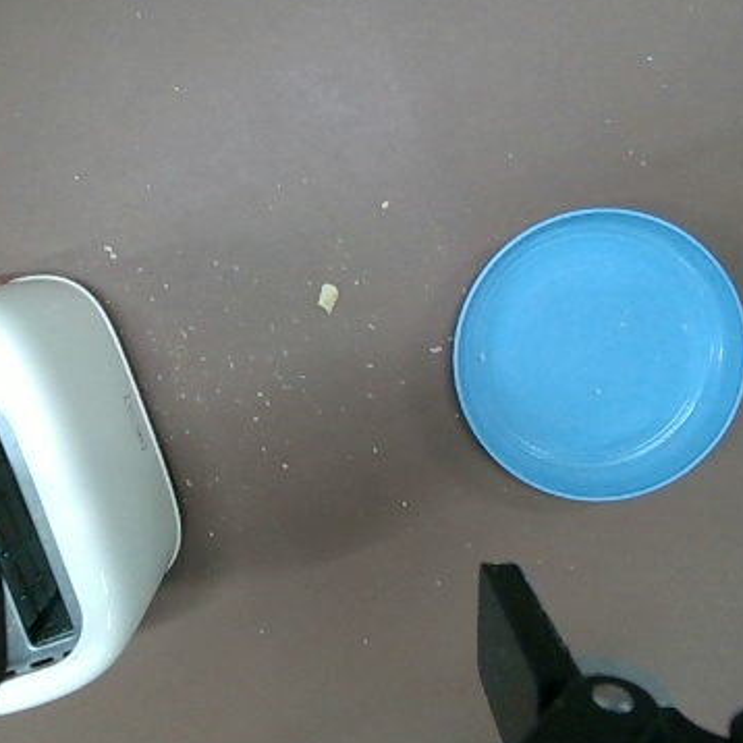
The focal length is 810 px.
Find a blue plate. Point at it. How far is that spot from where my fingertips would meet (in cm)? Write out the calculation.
Where the fingertips would meet: at (244, 580), depth: about 16.4 cm
Blue plate: at (604, 335), depth: about 55.4 cm
Ahead = object depth - fingertip depth = 55.4 - 16.4 = 39.0 cm
Right of the fingertips: about 22.4 cm
Down from the fingertips: about -2.2 cm
Distance = sqrt(ahead^2 + right^2 + down^2) = sqrt(39.0^2 + 22.4^2 + (-2.2)^2) = 45.0 cm
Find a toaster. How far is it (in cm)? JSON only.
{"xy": [1, 376], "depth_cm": 41.0}
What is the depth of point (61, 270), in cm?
56.7
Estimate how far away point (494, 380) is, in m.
0.56
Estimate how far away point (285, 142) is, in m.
0.56
